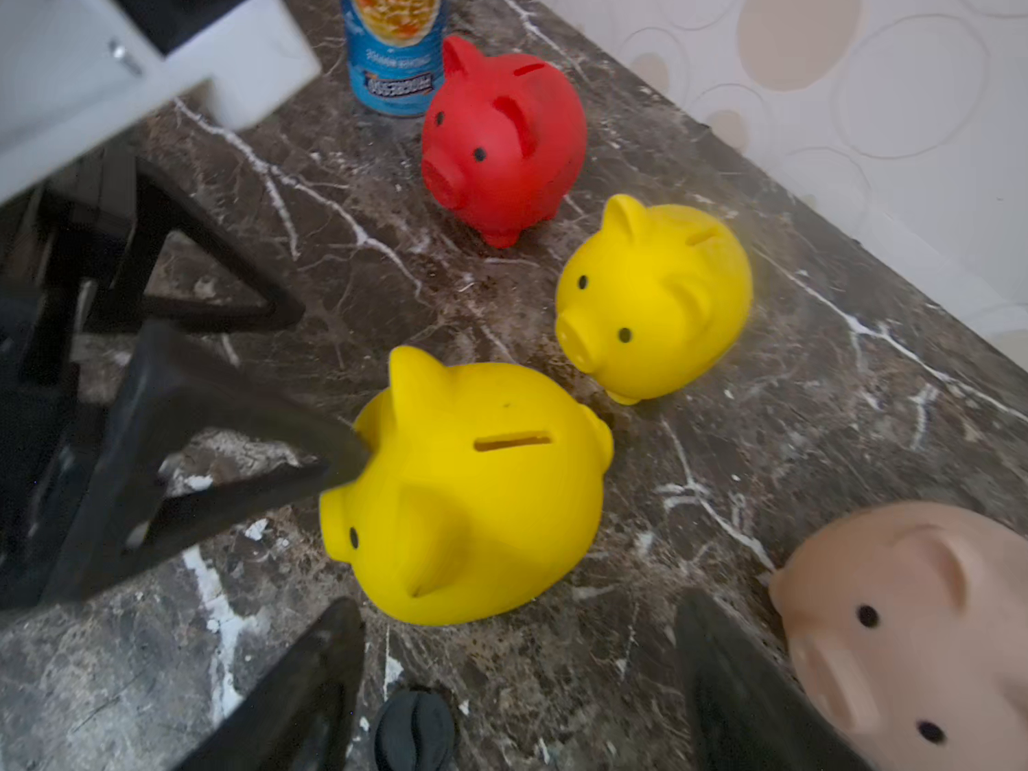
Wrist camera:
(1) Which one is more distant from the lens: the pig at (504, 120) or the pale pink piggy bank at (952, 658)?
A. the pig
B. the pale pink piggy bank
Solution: A
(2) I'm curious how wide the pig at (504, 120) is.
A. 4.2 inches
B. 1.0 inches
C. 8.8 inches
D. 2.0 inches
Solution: A
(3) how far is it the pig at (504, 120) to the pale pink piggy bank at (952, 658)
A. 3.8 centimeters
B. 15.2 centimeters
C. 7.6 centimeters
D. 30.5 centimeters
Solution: D
